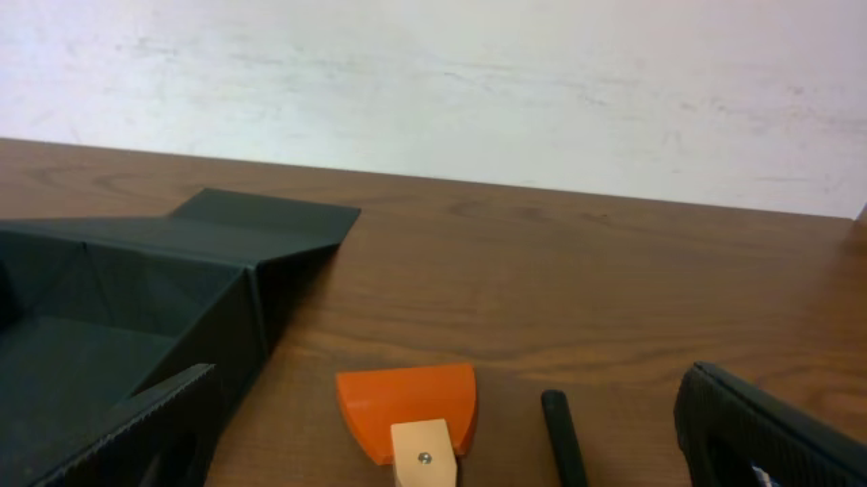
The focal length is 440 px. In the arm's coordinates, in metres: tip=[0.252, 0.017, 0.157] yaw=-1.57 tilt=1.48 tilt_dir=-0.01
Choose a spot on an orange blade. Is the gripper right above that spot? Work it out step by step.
Orange blade: at (393, 397)
Where the gripper would land: below the image
Gap right in the image ≈ -0.018 m
Gap up in the image ≈ 0.133 m
Image right, in the arm's axes = (cos(yaw), sin(yaw)) = (cos(-1.57), sin(-1.57)) = (0.001, -1.000)
Image up, in the arm's axes = (-sin(yaw), cos(yaw)) = (1.000, 0.001)
Move = gap right × image right + gap up × image up = -0.018 × (0.001, -1.000) + 0.133 × (1.000, 0.001) = (0.133, 0.018) m
Goal = tip + move = (0.252, 0.017) + (0.133, 0.018) = (0.385, 0.035) m
Length of the move = √(0.133² + 0.018²) = 0.134 m
Lined up (within 0.02 m)? 0.134 ≥ 0.02, so no
